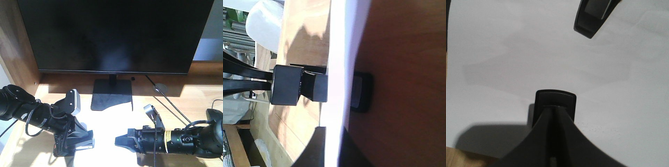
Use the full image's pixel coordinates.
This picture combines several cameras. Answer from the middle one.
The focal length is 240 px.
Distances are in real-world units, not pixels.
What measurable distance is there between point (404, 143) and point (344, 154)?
0.338 ft

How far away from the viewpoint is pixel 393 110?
0.188m

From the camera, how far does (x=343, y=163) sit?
8.3 centimetres

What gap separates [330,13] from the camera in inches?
11.68

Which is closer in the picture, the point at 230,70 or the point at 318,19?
the point at 230,70

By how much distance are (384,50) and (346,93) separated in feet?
0.399

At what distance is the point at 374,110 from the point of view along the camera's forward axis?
20.6 cm

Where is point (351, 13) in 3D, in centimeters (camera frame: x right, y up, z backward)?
(0.7, 2.7, -9.2)

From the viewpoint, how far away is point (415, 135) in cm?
16.9

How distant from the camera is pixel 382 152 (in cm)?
19.7

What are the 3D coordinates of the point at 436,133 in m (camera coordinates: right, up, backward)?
(0.066, -0.033, -0.156)

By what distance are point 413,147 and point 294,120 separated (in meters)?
0.226

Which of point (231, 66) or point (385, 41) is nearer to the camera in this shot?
point (231, 66)

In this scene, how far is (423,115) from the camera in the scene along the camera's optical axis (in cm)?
16.5

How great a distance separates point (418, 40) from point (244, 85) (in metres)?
0.135

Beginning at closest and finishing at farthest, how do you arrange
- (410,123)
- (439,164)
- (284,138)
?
(439,164) → (410,123) → (284,138)

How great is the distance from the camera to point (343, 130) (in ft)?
0.353

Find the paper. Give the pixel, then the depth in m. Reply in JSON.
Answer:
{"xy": [336, 49], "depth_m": 0.092}
